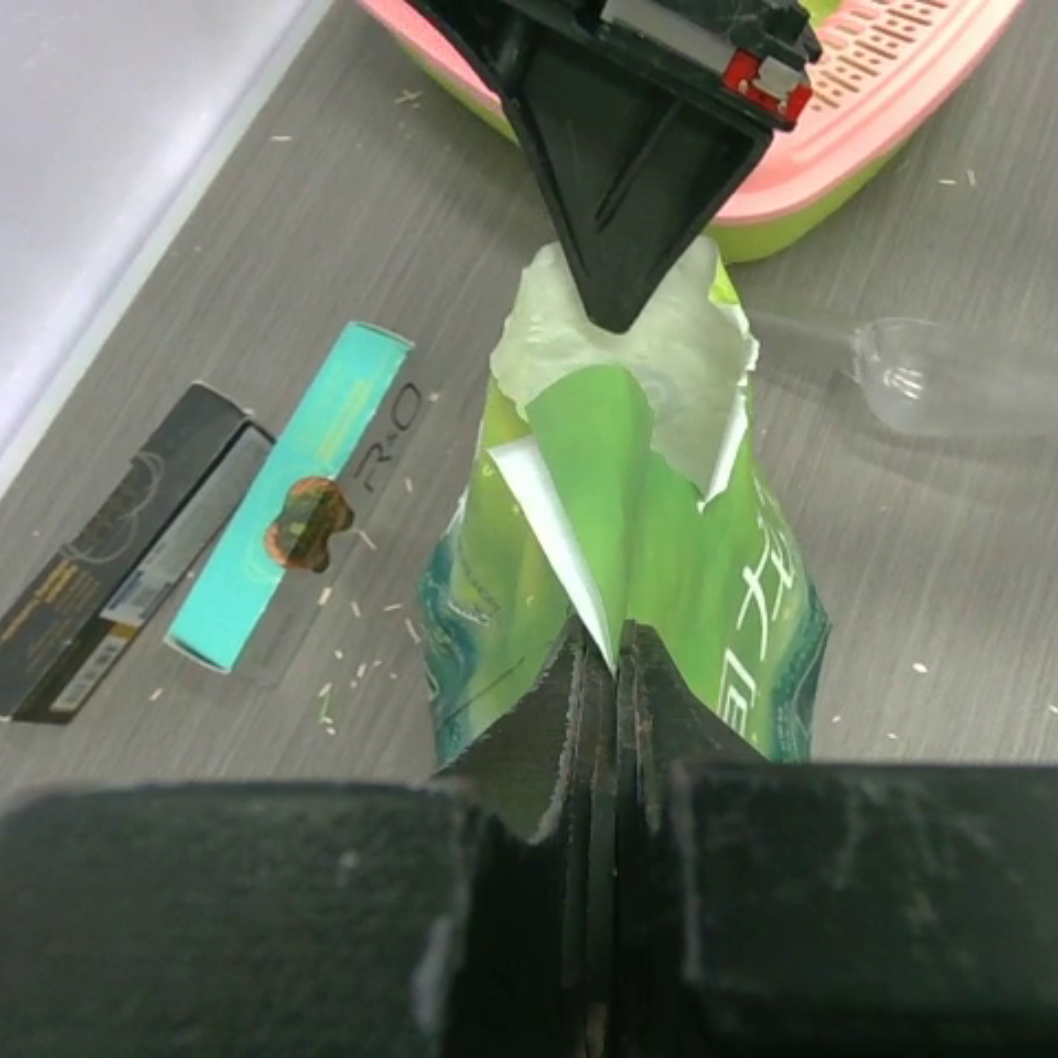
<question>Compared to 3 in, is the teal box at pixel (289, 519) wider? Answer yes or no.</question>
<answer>No</answer>
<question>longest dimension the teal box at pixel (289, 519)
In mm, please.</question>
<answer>186</answer>
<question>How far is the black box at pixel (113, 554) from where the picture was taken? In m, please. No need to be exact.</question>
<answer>0.43</answer>
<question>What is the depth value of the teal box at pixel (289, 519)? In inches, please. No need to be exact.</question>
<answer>17</answer>
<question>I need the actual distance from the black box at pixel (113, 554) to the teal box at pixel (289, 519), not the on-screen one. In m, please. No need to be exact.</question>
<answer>0.09</answer>
